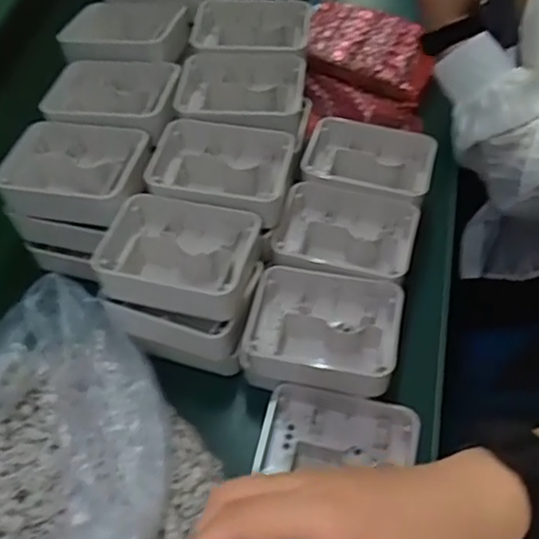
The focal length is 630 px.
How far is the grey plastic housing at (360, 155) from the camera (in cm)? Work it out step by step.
Edge pixels: (308, 144), (433, 170)
True size ≈ 13.7 cm
Size in pixels = sqrt((433 - 308)^2 + (170 - 144)^2) = 128 px
Distance = focal length * true size / size in pixels = 630 * 13.7 / 128 = 67.4 cm
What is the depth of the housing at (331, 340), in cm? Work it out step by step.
Edge pixels: (245, 324), (398, 344)
True size ≈ 13.9 cm
Size in pixels = sqrt((398 - 245)^2 + (344 - 324)^2) = 154 px
Distance = focal length * true size / size in pixels = 630 * 13.9 / 154 = 56.9 cm
